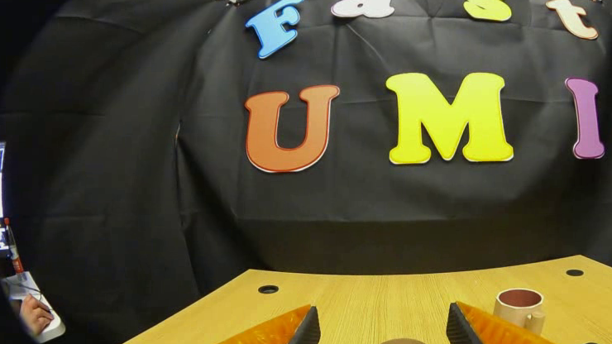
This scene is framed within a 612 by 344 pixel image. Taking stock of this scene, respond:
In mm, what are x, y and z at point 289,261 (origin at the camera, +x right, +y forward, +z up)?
(-60, 724, -287)

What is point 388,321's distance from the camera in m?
0.381

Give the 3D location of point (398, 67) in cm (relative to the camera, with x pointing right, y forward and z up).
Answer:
(24.7, 69.4, 35.9)

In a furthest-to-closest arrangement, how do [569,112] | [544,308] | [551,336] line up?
1. [569,112]
2. [544,308]
3. [551,336]

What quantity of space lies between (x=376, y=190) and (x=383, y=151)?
11.9 cm

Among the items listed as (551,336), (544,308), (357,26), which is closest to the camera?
(551,336)

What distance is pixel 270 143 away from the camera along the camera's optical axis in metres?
0.767

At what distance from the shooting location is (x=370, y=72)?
0.717 m

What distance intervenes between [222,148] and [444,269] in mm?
760

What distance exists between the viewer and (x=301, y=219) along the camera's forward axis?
710 millimetres

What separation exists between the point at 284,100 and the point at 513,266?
872mm

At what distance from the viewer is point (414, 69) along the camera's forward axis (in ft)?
2.224

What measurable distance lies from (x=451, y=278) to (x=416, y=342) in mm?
301

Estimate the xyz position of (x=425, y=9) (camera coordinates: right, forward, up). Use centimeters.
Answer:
(35.0, 69.7, 66.9)

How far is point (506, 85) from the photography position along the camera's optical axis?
0.578 meters

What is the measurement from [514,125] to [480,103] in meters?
0.123

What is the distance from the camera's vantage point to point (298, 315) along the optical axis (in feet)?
0.427

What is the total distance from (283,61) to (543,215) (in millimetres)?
972

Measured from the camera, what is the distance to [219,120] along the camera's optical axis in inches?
31.49

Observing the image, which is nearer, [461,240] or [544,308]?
[544,308]

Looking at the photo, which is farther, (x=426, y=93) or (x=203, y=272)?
(x=203, y=272)

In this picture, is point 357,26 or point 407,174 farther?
point 357,26

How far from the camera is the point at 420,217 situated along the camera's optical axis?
625 mm
